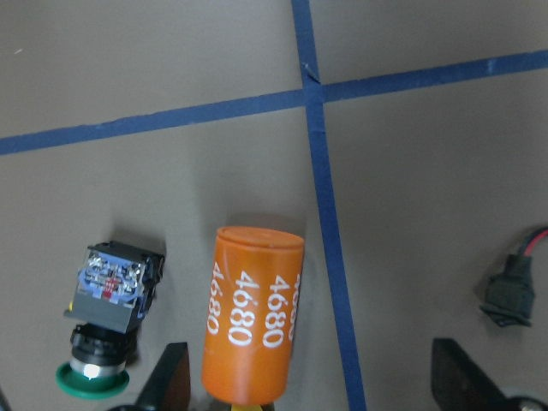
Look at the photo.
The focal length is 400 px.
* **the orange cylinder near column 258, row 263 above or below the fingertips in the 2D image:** Above.
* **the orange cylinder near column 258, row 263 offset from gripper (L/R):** Left: 0.021 meters.
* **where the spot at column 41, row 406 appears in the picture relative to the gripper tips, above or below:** Below.
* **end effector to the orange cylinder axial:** 0.027 meters.
